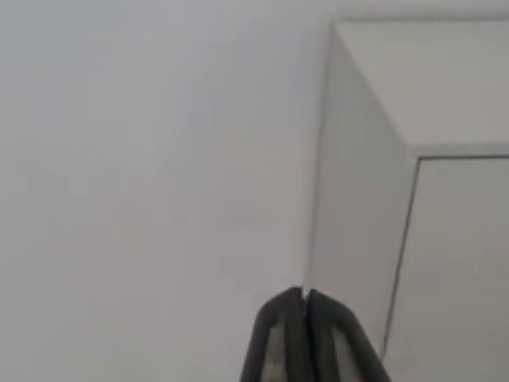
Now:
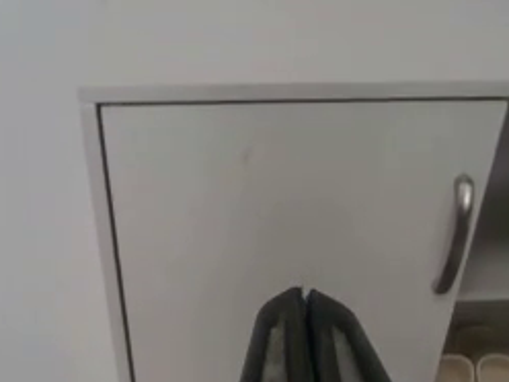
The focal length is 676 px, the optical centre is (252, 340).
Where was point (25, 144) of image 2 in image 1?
[228, 173]
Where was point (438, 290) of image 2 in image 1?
out of view
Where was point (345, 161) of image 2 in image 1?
out of view
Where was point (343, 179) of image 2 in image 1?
out of view
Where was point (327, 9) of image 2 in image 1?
out of view
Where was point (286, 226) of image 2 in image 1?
out of view
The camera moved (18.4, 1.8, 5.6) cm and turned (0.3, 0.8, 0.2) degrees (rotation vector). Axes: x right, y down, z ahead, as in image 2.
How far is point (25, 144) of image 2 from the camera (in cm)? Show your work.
Match in image 1: (228, 173)
Lens distortion: small
Without the rotation = (228, 173) rotated by (-0.3, -0.8, -0.2) degrees = (218, 177)
Parallax in x = 218 - 25 = 193 px
Pixels from centre = 218 - 252 = -34 px
Depth = (focal length * move right - pixels from centre * move ahead) / parallax = (676 * 18.4 - (-34) * 5.6) / 193 = (12438.4 - (-190.4)) / 193 = 12628.8 / 193 = 65.4 cm
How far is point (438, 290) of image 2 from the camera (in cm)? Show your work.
Match in image 1: out of view, so can't triangulate
Depth: about 45.9 cm
